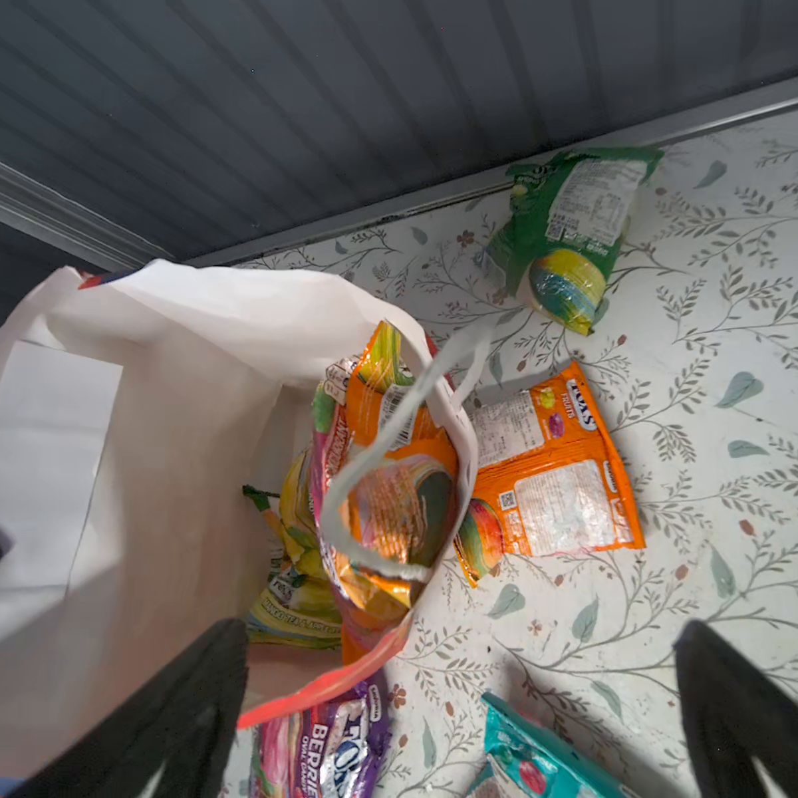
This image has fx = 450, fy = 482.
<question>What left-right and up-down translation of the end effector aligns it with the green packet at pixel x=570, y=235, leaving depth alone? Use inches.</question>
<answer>3 right, 1 up</answer>
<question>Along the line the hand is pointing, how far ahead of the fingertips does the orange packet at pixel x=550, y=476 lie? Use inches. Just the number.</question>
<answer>8</answer>
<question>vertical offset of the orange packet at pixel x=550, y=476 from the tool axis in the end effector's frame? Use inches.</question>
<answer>4 down</answer>
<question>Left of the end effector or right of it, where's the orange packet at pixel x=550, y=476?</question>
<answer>right</answer>
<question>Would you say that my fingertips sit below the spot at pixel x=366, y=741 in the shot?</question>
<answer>no</answer>
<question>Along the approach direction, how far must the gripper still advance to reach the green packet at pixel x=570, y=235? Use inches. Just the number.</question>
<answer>12</answer>
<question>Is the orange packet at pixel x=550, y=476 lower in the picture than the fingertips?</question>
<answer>no</answer>
